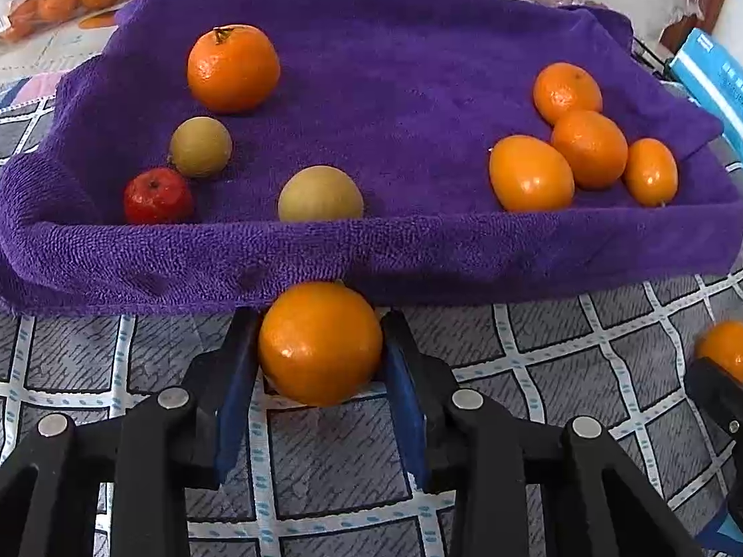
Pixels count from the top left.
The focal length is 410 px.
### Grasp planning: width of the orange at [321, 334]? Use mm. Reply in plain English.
The real width of the orange at [321, 334] is roughly 31 mm.

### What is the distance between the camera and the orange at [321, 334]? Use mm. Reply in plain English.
Relative to the camera, the orange at [321, 334] sits at a depth of 96 mm.

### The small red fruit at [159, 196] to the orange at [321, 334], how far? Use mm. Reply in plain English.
Measured point to point, the small red fruit at [159, 196] and the orange at [321, 334] are 71 mm apart.

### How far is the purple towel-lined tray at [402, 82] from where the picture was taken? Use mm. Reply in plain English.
The purple towel-lined tray at [402, 82] appears at a camera distance of 206 mm.

